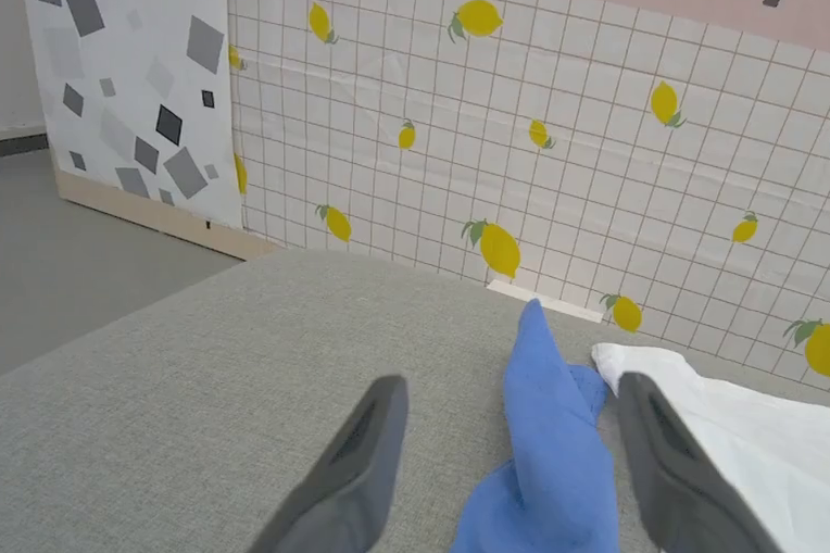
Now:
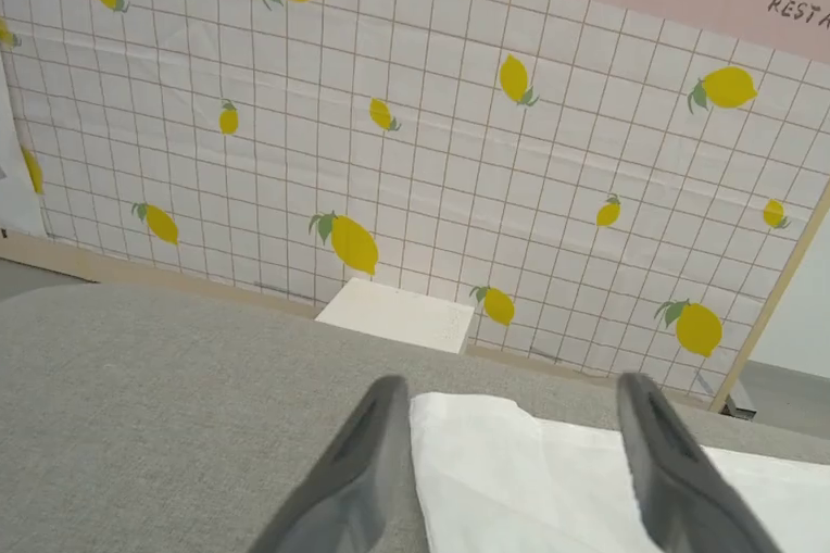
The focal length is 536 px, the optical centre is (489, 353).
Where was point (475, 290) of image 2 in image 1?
[605, 298]
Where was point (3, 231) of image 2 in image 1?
[208, 223]
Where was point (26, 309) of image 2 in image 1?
[286, 259]
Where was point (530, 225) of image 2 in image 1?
[666, 238]
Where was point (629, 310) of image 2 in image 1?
[758, 326]
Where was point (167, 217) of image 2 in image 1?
[344, 218]
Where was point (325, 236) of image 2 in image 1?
[475, 241]
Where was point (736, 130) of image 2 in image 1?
out of view
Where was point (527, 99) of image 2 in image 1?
[674, 121]
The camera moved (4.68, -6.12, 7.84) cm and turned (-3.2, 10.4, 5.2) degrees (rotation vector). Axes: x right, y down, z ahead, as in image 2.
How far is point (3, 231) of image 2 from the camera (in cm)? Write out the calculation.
Match in image 1: (208, 223)
Lens distortion: too large to triangulate
Depth ≈ 99.0 cm
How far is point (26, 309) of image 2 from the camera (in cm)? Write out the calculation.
Match in image 1: (286, 259)
Lens distortion: too large to triangulate
Depth ≈ 37.0 cm
